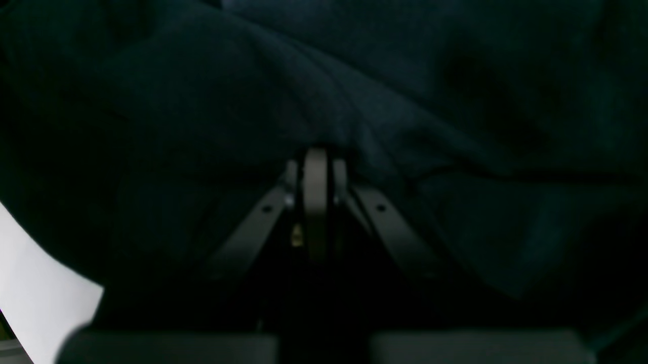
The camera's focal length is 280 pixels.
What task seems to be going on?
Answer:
The gripper seems to be handling a piece of dark cloth.
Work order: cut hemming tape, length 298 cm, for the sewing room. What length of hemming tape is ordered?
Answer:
298 cm
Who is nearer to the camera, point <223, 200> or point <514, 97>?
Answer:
point <514, 97>
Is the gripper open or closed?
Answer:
Hard to tell, too dark
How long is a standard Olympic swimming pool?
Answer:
A standard Olympic swimming pool is 50 metres long.
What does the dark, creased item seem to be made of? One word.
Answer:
Fabric
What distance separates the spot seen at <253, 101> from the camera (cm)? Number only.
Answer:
11.3
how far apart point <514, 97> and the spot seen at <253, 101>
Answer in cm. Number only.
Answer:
10.1
